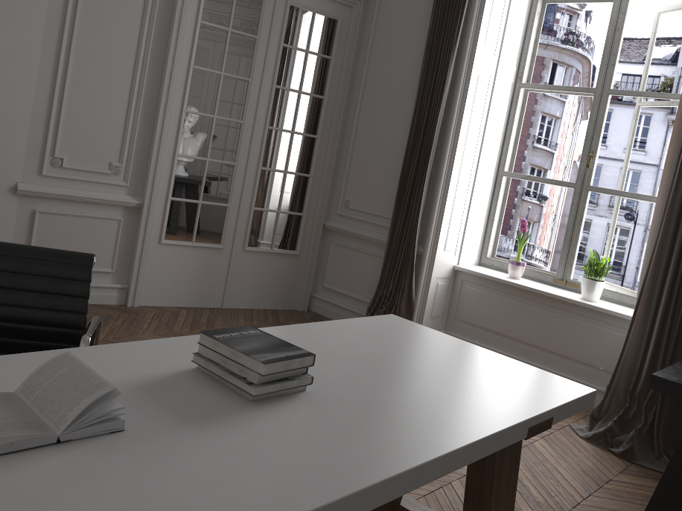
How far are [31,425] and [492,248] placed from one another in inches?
187

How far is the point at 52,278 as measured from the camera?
211cm

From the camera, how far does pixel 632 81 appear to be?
7.44 m

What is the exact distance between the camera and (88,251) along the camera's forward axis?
4.73m

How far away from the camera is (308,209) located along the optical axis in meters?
5.60

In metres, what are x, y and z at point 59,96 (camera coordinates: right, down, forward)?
(-1.91, -1.08, 4.38)

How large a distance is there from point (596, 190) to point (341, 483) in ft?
13.6

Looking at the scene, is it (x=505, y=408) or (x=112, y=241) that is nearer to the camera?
(x=505, y=408)

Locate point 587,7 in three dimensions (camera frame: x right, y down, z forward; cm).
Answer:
(293, -294, 762)

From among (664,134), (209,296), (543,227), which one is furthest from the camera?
(543,227)

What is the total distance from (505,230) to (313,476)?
7.21 metres

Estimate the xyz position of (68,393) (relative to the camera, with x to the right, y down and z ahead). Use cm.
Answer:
(-55, 28, 136)

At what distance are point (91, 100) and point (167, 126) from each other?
551 millimetres

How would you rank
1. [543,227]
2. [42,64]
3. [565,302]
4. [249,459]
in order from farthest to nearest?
1. [543,227]
2. [565,302]
3. [42,64]
4. [249,459]

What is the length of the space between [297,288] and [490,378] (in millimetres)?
3595

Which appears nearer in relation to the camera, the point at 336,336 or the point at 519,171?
the point at 336,336

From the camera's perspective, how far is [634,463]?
12.4 ft

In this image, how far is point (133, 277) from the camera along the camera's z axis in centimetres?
488

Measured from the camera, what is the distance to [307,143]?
17.9ft

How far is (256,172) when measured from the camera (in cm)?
525

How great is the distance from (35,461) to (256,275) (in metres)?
4.27

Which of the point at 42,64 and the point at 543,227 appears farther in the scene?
the point at 543,227

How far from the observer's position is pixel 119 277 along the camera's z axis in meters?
4.91
